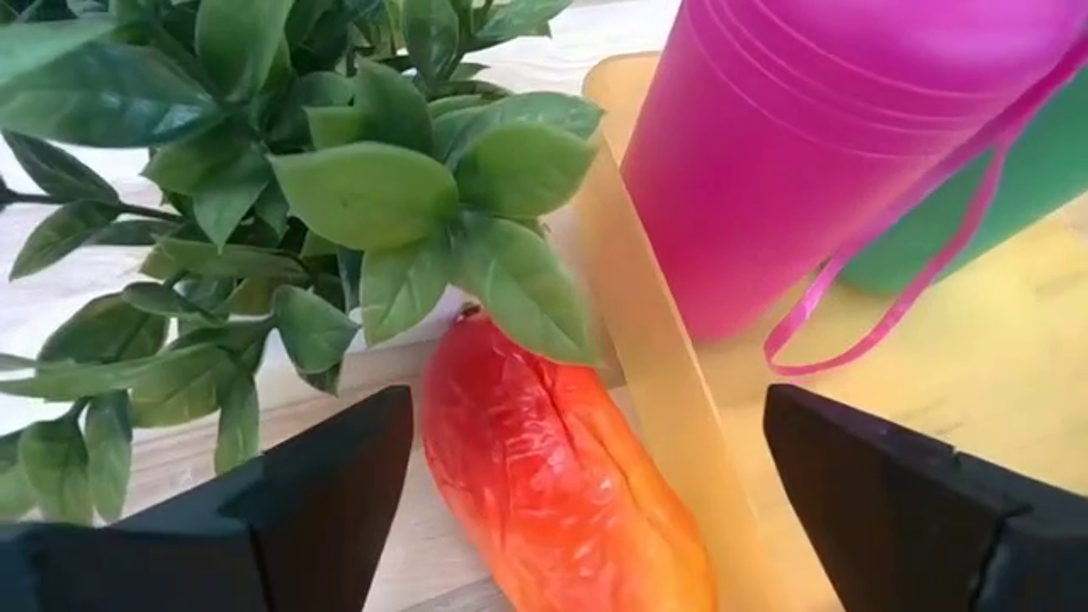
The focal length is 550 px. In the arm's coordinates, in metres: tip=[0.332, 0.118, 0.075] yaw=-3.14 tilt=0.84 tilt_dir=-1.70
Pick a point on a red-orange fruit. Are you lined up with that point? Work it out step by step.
Red-orange fruit: at (553, 485)
Where the gripper would land if it went straight down: (570, 444)
Offset right in the picture ≈ -0.005 m
Offset up in the picture ≈ -0.009 m
Picture right, in the arm's axes = (cos(yaw), sin(yaw)) = (cos(-3.14), sin(-3.14)) = (-1.000, -0.002)
Picture up, in the arm's axes = (-sin(yaw), cos(yaw)) = (0.002, -1.000)
Move = offset right * picture right + offset up * picture up = -0.005 * (-1.000, -0.002) + (-0.009) * (0.002, -1.000) = (0.005, 0.009) m
Target = tip + move = (0.332, 0.118) + (0.005, 0.009) = (0.337, 0.127) m
Distance to move = sqrt(0.005^2 + 0.009^2) = 0.010 m
Lined up (within 0.02 m)? 0.010 < 0.02, so yes
